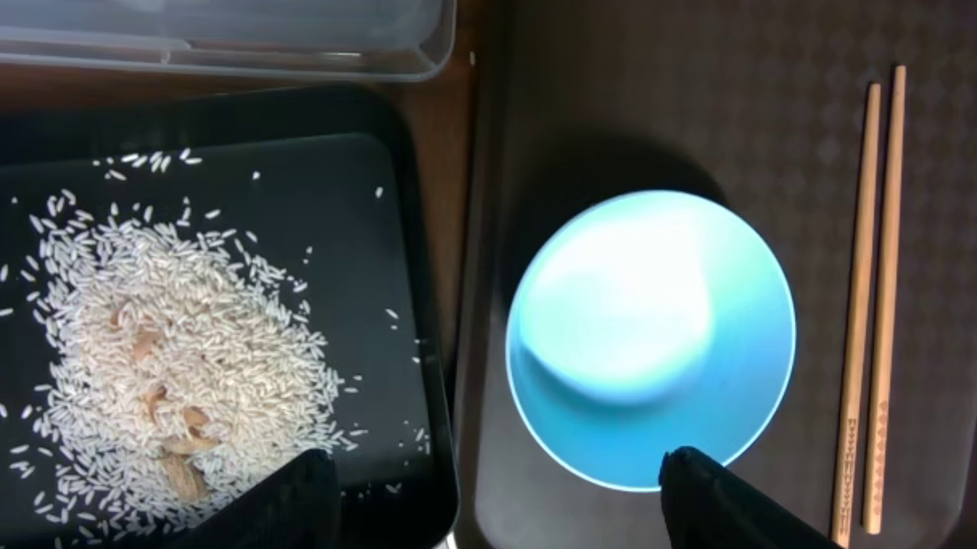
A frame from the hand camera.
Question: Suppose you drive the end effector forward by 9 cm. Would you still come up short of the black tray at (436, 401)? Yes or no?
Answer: yes

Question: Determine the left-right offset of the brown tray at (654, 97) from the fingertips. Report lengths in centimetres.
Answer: right 7.6

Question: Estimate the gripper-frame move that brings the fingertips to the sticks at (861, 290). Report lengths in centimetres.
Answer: right 19.3, down 4.7, forward 17.4

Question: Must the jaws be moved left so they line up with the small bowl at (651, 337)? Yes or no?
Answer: no

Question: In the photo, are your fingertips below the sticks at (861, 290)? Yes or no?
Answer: yes

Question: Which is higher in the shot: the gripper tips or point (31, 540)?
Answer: the gripper tips

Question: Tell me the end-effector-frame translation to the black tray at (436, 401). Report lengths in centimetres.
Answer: left 2.7, down 8.2, forward 12.7

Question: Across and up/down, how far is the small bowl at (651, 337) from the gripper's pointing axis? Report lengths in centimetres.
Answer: right 7.6, down 6.0

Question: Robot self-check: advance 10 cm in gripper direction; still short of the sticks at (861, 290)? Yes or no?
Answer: yes

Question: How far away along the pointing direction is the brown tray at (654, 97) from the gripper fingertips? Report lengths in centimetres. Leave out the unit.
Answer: 19.4

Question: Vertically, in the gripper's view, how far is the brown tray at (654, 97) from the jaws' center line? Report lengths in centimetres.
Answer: up 4.6

